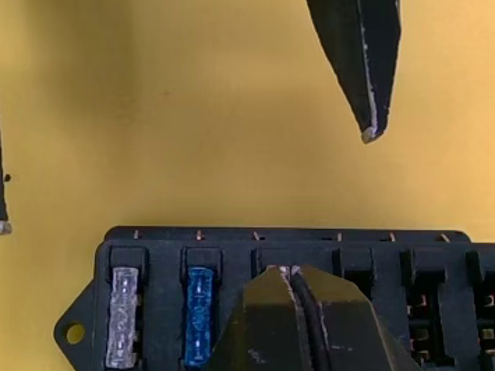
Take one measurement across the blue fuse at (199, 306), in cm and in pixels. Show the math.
True span ~ 2.0 cm
Endpoints: (197, 367), (201, 267)
Span in pixels = sqrt((201 - 197)**2 + (367 - 267)**2) = 100 px
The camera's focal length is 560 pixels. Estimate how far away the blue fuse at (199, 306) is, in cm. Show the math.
Distance from the camera = focal length * true span / span in pixels = 560 * 2.0 / 100 = 11.2 cm
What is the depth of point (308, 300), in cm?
8.6
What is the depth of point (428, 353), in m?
0.121
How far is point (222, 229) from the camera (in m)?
0.131
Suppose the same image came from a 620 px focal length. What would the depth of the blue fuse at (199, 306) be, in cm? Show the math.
Distance from the camera = focal length * true span / span in pixels = 620 * 2.0 / 100 = 12.4 cm
